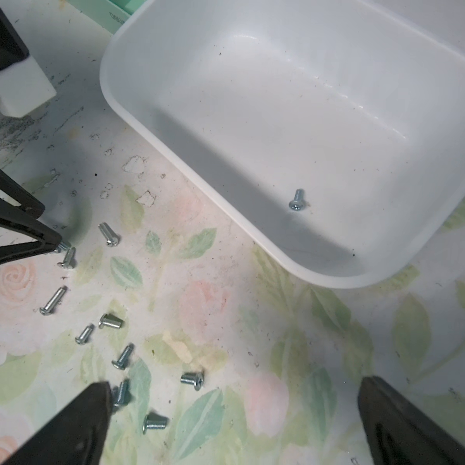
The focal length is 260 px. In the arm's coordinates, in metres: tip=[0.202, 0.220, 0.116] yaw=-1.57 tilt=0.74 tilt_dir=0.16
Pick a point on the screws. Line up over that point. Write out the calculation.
Screws: pixel (124, 358)
Where the gripper would land: (248, 351)
Error right in the picture ≈ -0.096 m
Error up in the picture ≈ -0.007 m
Picture right, in the arm's axes = (cos(yaw), sin(yaw)) = (cos(-1.57), sin(-1.57)) = (0.001, -1.000)
Picture up, in the arm's axes = (-sin(yaw), cos(yaw)) = (1.000, 0.001)
Move = error right × picture right + error up × picture up = -0.096 × (0.001, -1.000) + (-0.007) × (1.000, 0.001) = (-0.007, 0.096) m
New position = tip + move = (0.202, 0.220) + (-0.007, 0.096) = (0.195, 0.316) m
Length of the move = √((-0.007)² + 0.096²) = 0.096 m
Lined up already (within 0.02 m)? 0.096 ≥ 0.02, so no
